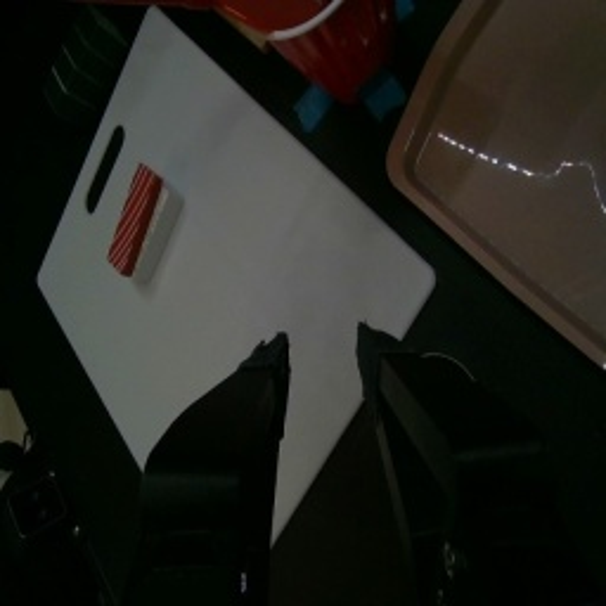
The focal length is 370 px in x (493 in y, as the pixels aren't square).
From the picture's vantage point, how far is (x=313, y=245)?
0.982ft

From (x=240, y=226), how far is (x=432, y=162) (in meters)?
0.16

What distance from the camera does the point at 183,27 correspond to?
1.260 feet

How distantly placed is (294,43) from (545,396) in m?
0.22

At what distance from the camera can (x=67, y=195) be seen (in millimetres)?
447

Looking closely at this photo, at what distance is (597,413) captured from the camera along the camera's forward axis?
216 millimetres

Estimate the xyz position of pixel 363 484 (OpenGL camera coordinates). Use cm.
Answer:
(4.5, -9.9, -27.3)

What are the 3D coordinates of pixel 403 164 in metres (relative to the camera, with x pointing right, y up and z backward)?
(0.073, 0.075, -0.267)

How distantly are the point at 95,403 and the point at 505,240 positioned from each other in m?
0.41

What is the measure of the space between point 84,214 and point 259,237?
9.64 inches

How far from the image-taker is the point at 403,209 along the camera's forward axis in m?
0.27

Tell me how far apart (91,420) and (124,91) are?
0.28 metres

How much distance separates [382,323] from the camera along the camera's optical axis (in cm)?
27.3

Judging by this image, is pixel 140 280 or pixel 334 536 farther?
pixel 140 280

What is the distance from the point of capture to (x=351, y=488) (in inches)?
10.89

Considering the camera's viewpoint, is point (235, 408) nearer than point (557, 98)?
Yes

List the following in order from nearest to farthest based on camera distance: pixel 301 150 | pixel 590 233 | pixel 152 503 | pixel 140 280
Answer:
pixel 152 503, pixel 590 233, pixel 301 150, pixel 140 280

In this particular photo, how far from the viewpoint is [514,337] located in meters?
0.24

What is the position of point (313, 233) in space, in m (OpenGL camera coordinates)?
(0.009, 0.043, -0.300)

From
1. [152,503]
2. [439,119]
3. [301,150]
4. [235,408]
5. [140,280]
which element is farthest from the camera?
[140,280]

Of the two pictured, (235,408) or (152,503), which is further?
(235,408)

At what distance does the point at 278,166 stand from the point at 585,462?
26.7 cm

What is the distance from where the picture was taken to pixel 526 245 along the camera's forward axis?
23.7 cm
